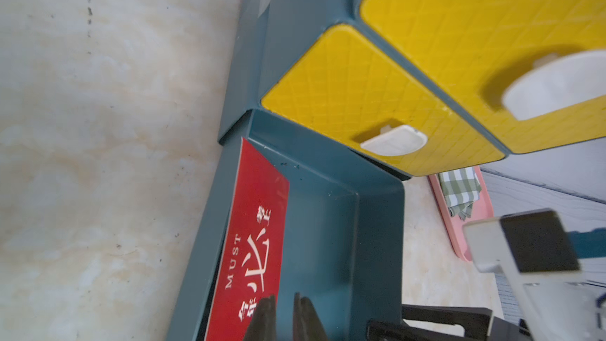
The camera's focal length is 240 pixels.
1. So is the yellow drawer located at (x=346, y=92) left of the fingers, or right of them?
right
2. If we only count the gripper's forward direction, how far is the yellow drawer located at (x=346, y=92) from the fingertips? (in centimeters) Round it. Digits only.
7
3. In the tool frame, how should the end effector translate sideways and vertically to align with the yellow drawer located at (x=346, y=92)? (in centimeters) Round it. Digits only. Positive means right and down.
(4, -7)
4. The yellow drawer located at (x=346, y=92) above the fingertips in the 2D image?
yes
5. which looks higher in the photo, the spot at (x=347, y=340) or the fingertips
the fingertips
